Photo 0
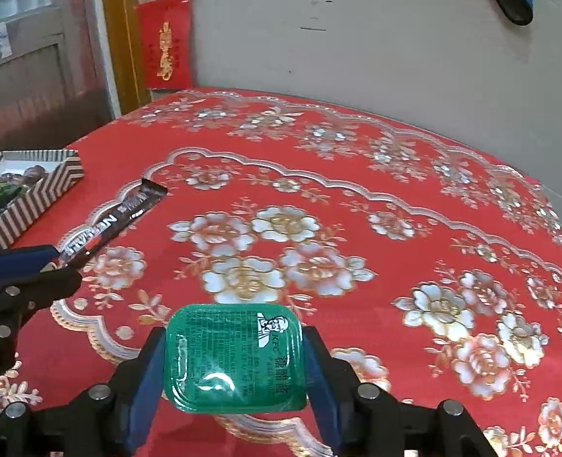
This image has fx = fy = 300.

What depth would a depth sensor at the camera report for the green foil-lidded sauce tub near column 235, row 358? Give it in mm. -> 98 mm
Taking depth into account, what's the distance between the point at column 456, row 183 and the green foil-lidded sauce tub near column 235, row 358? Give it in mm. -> 404 mm
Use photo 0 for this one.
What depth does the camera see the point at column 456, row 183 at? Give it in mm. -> 376 mm
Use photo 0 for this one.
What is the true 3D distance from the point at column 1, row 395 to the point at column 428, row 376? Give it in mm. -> 300 mm
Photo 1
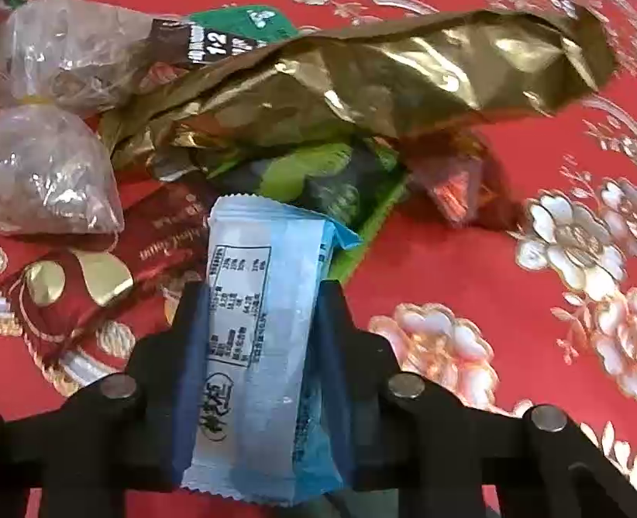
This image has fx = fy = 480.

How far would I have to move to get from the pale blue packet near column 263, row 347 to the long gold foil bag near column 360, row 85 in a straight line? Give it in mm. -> 78 mm
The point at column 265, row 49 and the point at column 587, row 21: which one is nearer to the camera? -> The point at column 587, row 21
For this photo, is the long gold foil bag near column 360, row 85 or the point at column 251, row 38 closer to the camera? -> The long gold foil bag near column 360, row 85
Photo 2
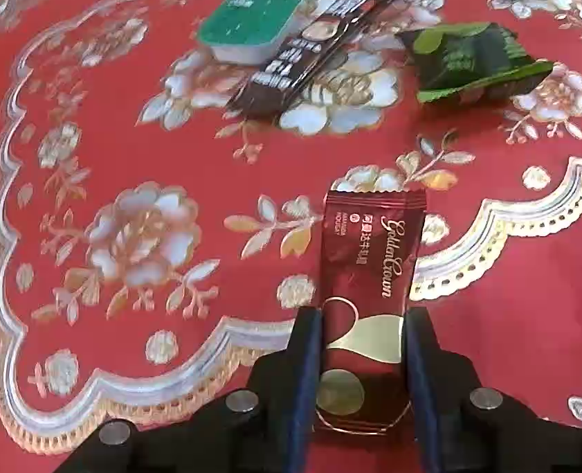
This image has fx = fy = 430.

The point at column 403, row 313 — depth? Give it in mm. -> 117 mm
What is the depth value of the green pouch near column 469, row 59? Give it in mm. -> 146 mm
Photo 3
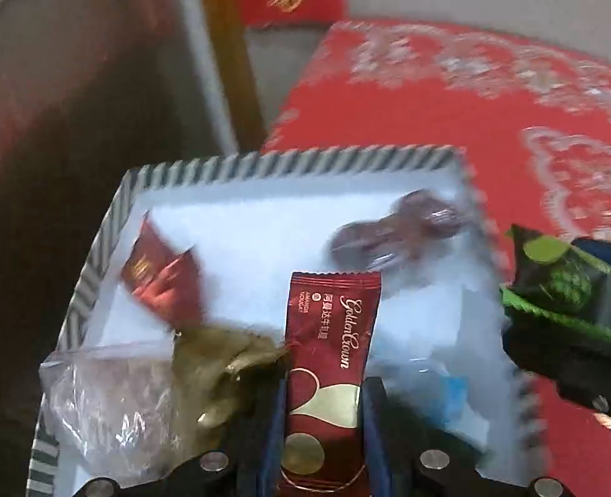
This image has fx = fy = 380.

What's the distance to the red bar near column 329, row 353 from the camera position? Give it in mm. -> 124 mm
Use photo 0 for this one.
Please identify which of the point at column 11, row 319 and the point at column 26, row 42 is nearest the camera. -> The point at column 11, row 319
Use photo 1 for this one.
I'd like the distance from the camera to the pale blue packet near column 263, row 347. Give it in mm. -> 112 mm
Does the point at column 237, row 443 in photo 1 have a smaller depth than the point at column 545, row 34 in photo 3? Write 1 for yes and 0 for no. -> 1
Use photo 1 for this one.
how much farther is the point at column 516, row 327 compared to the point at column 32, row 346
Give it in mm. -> 52 mm
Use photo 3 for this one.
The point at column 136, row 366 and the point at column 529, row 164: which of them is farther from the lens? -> The point at column 529, row 164
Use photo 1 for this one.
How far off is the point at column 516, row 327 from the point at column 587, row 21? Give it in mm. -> 113 mm
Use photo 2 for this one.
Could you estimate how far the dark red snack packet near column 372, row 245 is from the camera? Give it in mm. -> 133 mm
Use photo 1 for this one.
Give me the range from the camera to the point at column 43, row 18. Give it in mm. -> 141 mm
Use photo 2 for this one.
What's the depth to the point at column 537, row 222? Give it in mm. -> 138 mm
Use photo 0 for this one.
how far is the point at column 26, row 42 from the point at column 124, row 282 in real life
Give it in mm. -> 629 mm
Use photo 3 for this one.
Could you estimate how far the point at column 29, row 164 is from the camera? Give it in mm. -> 289 mm
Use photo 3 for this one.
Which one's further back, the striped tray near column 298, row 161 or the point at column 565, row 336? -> The striped tray near column 298, row 161
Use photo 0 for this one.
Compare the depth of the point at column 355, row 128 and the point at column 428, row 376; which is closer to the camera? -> The point at column 428, row 376
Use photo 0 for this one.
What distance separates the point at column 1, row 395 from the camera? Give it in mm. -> 113 mm
